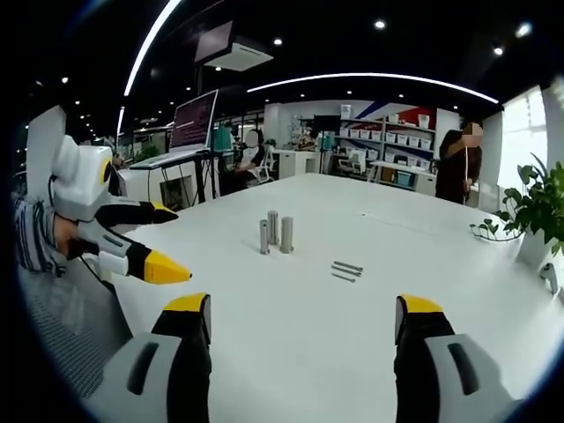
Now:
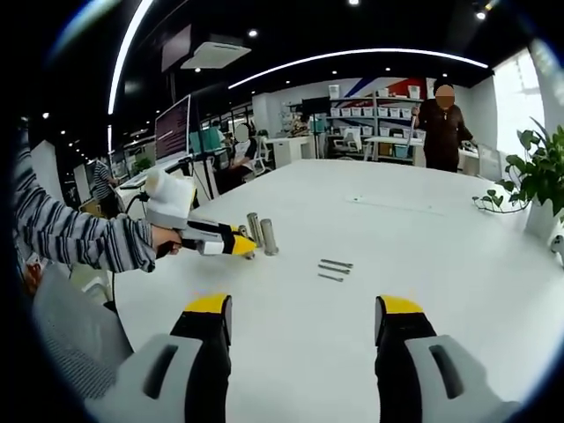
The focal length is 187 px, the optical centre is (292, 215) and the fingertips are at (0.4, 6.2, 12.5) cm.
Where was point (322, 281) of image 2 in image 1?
[336, 281]
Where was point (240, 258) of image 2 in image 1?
[255, 253]
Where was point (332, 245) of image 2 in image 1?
[344, 250]
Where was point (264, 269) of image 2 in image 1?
[279, 265]
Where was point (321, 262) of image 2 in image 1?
[334, 263]
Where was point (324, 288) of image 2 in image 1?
[337, 287]
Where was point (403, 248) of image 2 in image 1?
[407, 260]
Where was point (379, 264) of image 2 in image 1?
[386, 271]
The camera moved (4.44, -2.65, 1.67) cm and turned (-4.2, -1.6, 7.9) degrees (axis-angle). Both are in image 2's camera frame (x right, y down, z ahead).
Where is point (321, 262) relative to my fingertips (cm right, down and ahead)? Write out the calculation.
Same point in image 1: (334, 263)
Lens distortion: too large to triangulate
Depth by eye ≈ 29.6 cm
Right of the camera ≈ 4.6 cm
Down from the camera ≈ 7.6 cm
From the fingertips = (right, down, depth) - fingertips = (4.6, 7.6, 29.6) - (0.4, 6.2, 12.5) = (4.2, 1.4, 17.1) cm
Is that point where the fingertips would close? no
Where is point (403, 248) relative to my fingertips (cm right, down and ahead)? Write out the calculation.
Same point in image 1: (407, 260)
Lens distortion: large, but it has little effect on this depth
Corrected for the turn = (407, 260) rotated by (4.2, 1.6, -7.9) degrees = (417, 230)
Parallax in y = 230 - 248 = -18 px
Pixels from centre = 230 - 215 = 15 px
Depth = (focal length * move down - pixels from centre * move ahead) / parallax = (187 * (-2.65) - 15 * 1.67) / (-18) = (-495.55 - 25.05) / (-18) = -520.6 / (-18) = 28.9 cm
Right of the camera ≈ 19.7 cm
Down from the camera ≈ 5.8 cm
From the fingertips = (right, down, depth) - fingertips = (19.7, 5.8, 28.9) - (0.4, 6.2, 12.5) = (19.3, -0.4, 16.4) cm
Is that point where the fingertips would close? no
